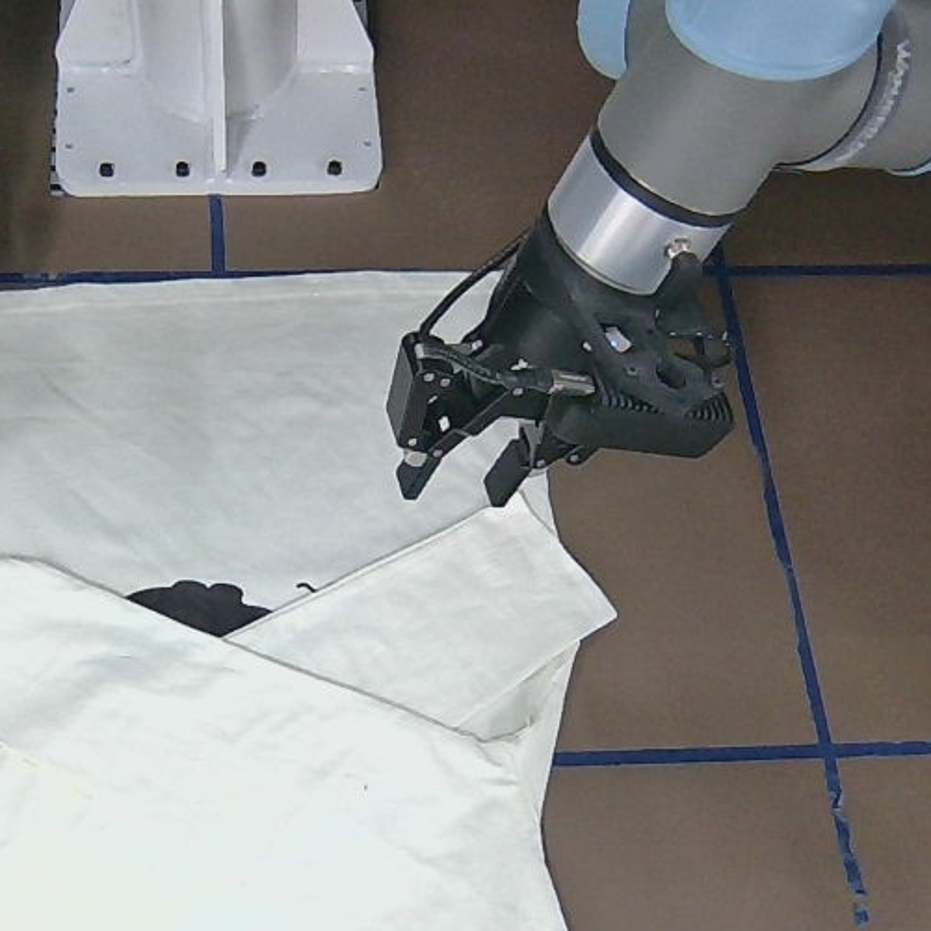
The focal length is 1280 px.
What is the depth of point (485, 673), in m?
0.869
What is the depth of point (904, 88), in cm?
52.9
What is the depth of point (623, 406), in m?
0.549
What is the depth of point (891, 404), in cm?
97.5
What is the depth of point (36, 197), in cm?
102.0
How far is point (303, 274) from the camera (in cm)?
100.7
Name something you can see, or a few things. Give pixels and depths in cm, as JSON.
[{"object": "cream long-sleeve cat shirt", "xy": [212, 811], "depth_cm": 81.6}]
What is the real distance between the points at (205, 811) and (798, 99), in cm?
52.5
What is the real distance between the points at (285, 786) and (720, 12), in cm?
51.2
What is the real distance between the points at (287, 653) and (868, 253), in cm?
59.0
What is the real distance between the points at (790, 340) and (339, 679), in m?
0.463
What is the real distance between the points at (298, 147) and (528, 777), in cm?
54.4
